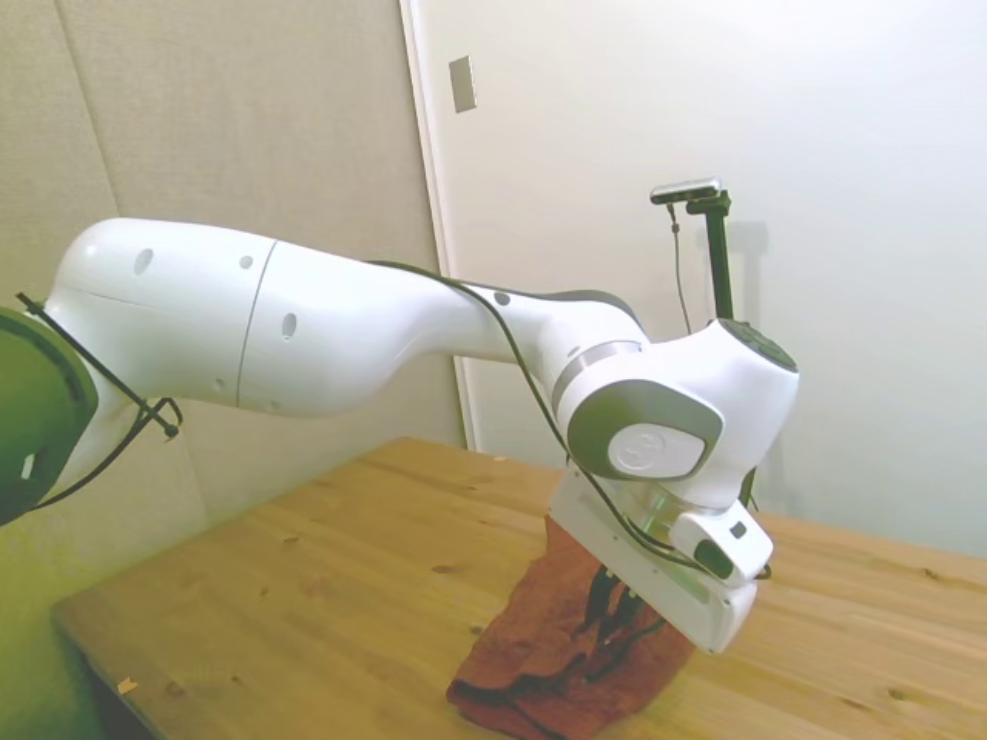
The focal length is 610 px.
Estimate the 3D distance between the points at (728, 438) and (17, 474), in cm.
42.2
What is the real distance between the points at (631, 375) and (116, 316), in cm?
31.0
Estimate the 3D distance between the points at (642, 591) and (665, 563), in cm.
3.9
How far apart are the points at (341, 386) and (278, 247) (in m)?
0.090
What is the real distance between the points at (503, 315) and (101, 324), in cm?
27.4
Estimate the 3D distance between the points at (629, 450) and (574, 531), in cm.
19.3
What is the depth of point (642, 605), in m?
0.549
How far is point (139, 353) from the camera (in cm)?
33.4
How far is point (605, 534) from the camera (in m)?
0.556
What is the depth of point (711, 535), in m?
0.471
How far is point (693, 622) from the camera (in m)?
0.507
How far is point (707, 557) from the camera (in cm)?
47.2
